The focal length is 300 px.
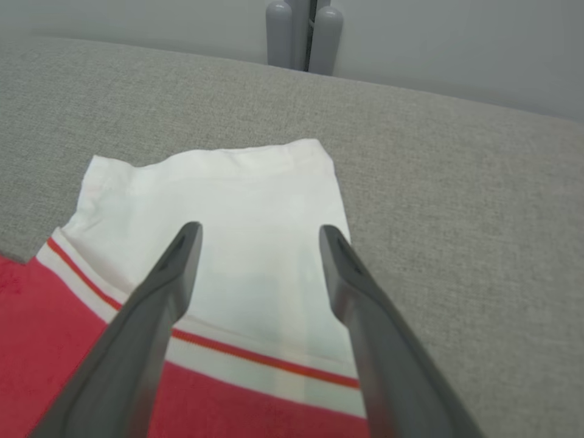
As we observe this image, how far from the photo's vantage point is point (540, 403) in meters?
0.127

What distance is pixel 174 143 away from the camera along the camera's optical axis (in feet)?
0.548

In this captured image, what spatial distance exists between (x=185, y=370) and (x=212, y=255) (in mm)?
50

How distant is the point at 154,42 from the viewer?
492 millimetres

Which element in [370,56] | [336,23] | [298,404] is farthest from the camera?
[370,56]

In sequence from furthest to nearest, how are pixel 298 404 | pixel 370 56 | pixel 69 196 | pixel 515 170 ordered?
pixel 370 56
pixel 515 170
pixel 69 196
pixel 298 404

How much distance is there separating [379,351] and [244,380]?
0.246ft

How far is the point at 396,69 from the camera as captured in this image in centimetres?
46.1

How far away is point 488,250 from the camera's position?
0.500 ft

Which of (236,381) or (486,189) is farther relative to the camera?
(486,189)

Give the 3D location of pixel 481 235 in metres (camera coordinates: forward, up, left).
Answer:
(0.156, -0.008, -0.094)

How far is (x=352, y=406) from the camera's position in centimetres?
11.9

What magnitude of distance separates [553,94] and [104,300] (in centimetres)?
58.8

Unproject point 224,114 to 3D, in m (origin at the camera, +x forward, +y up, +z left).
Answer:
(0.181, 0.065, 0.042)

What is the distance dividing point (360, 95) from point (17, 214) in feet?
0.707

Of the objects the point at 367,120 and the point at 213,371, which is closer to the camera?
the point at 213,371

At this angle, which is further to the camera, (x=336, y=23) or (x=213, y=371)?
(x=336, y=23)

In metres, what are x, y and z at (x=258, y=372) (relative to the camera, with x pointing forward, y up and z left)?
(0.122, -0.063, 0.014)

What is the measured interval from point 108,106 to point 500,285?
9.50 inches

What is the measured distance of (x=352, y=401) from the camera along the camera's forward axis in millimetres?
120

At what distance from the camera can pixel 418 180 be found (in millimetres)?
168

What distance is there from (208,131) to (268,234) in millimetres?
75

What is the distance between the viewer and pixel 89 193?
0.141 metres
